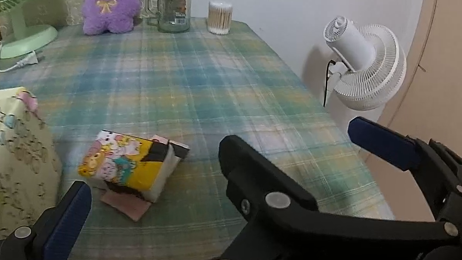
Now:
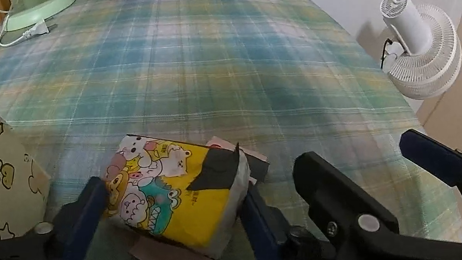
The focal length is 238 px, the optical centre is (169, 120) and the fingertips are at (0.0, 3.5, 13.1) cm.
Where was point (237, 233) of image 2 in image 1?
[168, 187]
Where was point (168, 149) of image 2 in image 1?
[129, 140]
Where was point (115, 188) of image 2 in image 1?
[95, 159]
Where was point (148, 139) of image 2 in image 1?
[117, 134]
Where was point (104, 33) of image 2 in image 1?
[83, 66]
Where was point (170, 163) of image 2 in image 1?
[130, 148]
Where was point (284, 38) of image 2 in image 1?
[219, 68]
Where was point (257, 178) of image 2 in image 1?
[181, 157]
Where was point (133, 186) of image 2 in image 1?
[108, 159]
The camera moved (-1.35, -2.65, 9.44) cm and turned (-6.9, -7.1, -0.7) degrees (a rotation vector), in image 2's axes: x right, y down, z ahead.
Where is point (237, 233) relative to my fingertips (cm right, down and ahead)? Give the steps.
Match in image 1: (168, 187)
Lens distortion: too large to triangulate
Estimated depth ≈ 11.9 cm
Right of the camera ≈ 3.8 cm
Down from the camera ≈ 6.3 cm
Offset = (right, down, depth) - fingertips = (3.8, 6.3, 11.9) - (0.0, 3.5, 13.1) = (3.8, 2.8, -1.2) cm
Would the fingertips close on that exact spot? no
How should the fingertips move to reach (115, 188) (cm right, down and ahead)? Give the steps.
Match in image 1: (95, 159)
Lens distortion: small
With the camera's turn undone = (95, 159) rotated by (6.9, 7.1, 0.7) degrees = (127, 129)
Shift in y = 129 - 188 = -59 px
Pixels from centre = 129 - 120 = 9 px
Depth = (focal length * move down - pixels from centre * move ahead) / shift = (238 * (-2.65) - 9 * 9.44) / (-59) = (-630.7 - 84.96) / (-59) = -715.66 / (-59) = 12.1 cm
Right of the camera ≈ -2.9 cm
Down from the camera ≈ 3.6 cm
Offset = (right, down, depth) - fingertips = (-2.9, 3.6, 12.1) - (0.0, 3.5, 13.1) = (-2.9, 0.1, -1.0) cm
Would the fingertips close on that exact spot? maybe
